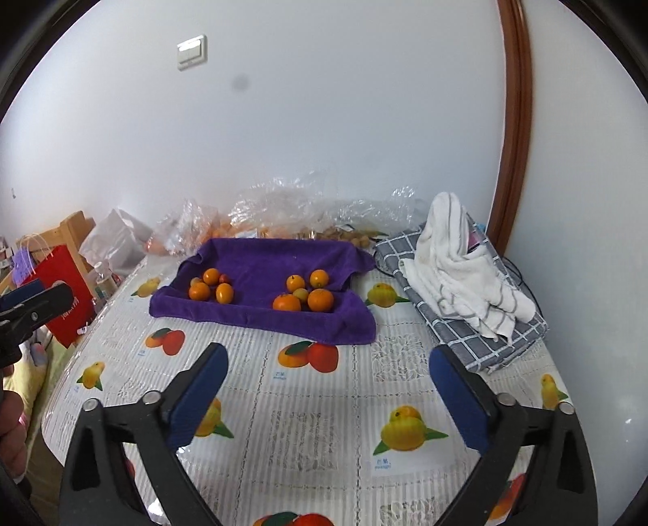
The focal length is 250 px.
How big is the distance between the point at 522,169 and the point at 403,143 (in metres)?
0.311

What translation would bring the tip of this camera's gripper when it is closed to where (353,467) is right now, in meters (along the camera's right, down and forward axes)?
(0.025, 0.166, 0.076)

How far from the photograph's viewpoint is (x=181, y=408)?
2.58 inches

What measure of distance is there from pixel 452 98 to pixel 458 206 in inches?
11.90

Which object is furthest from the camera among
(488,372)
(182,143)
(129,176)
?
(129,176)

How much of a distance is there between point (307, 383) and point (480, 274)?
0.968ft

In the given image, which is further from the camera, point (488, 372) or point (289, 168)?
point (289, 168)

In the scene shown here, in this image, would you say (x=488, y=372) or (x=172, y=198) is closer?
(x=488, y=372)

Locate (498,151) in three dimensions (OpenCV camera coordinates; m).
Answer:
(0.434, -0.319, 0.471)

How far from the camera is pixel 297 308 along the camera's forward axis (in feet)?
1.206

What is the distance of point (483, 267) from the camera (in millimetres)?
330

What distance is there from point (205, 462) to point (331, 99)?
2.195 ft

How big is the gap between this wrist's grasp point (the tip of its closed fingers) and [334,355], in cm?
21.6

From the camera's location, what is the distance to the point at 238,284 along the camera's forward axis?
450 mm

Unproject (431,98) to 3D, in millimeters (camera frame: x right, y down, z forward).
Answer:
(233, -401, 426)

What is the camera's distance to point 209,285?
438 millimetres

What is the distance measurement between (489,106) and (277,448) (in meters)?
0.774

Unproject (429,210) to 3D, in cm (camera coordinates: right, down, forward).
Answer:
(21.5, -14.0, 49.1)

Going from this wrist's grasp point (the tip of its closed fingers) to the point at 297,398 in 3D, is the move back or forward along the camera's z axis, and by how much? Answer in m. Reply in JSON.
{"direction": "forward", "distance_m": 0.151}

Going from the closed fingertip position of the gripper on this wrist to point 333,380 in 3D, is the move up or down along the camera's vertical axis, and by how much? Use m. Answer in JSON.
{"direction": "down", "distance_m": 0.098}

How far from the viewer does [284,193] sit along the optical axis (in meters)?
0.539

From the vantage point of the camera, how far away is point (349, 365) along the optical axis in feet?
1.041

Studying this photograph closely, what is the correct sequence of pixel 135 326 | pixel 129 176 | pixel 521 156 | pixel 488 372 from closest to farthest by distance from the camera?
pixel 488 372, pixel 135 326, pixel 521 156, pixel 129 176

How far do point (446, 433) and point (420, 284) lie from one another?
234 millimetres

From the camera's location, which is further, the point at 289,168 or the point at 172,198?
the point at 172,198

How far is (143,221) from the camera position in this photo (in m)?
0.655

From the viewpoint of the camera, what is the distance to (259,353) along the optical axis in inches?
13.18
